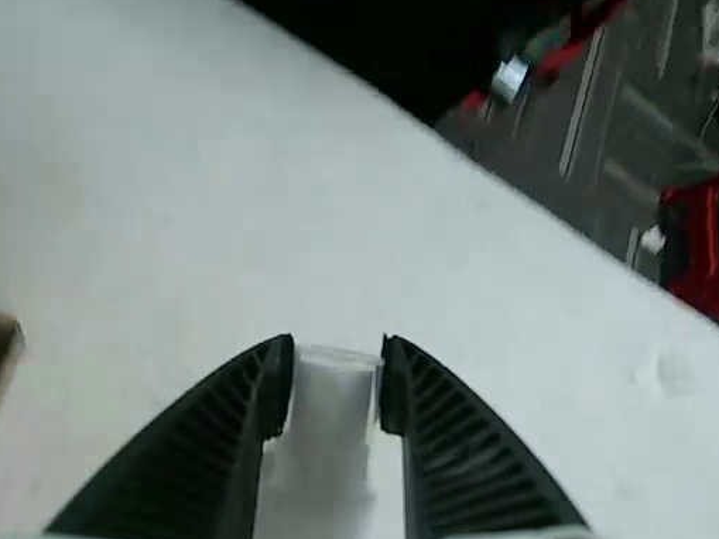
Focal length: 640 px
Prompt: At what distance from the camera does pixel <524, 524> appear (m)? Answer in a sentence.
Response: Looking through the camera, pixel <524, 524> is about 0.088 m away.

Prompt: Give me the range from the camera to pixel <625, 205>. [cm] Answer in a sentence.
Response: The distance between the lens and pixel <625, 205> is 160.8 cm.

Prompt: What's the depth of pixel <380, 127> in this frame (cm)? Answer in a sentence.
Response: In camera coordinates, pixel <380, 127> has a depth of 43.6 cm.

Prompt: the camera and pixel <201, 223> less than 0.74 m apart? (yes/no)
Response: yes

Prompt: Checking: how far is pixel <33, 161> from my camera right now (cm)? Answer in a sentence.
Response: Pixel <33, 161> has a depth from the camera of 32.8 cm.

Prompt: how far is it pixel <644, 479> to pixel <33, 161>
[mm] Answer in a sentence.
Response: The distance from pixel <644, 479> to pixel <33, 161> is 421 mm.

